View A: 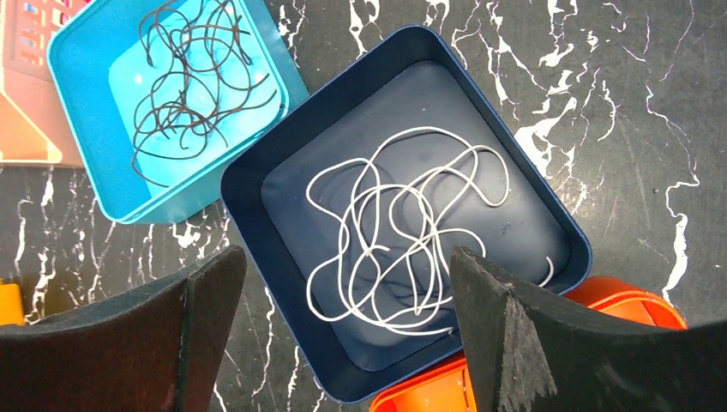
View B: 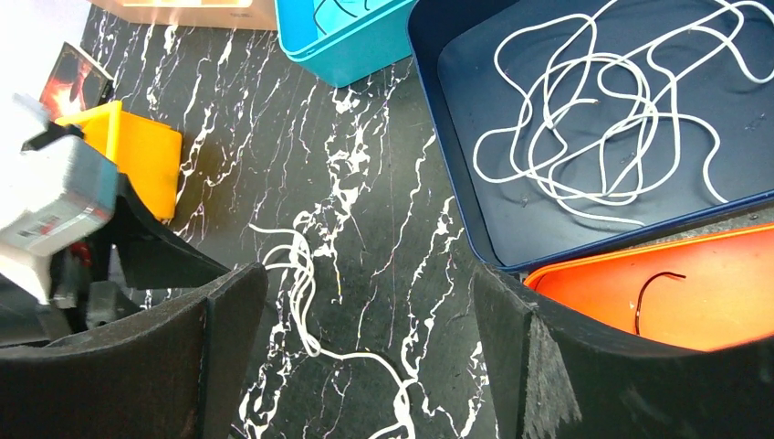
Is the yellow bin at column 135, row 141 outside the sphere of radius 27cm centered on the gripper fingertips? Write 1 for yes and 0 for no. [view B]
1
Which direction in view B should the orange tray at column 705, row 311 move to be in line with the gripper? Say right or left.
left
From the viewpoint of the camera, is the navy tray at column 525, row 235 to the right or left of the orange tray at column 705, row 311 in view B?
left
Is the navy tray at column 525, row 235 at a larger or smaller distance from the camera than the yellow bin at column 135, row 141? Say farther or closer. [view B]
closer
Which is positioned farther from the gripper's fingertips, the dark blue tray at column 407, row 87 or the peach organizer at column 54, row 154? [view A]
peach organizer
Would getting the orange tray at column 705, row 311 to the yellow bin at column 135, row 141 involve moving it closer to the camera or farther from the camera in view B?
farther
